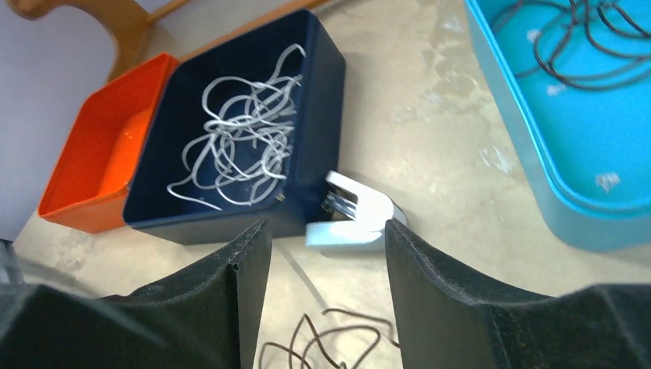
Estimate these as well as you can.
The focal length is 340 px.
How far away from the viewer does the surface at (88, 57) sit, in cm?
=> 59 centimeters
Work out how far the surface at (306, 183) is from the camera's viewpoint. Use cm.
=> 23 centimeters
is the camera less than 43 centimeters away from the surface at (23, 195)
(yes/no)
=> no
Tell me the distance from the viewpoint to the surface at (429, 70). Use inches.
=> 11 inches
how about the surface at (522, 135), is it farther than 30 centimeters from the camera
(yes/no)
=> no
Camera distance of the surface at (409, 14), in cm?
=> 31 centimeters
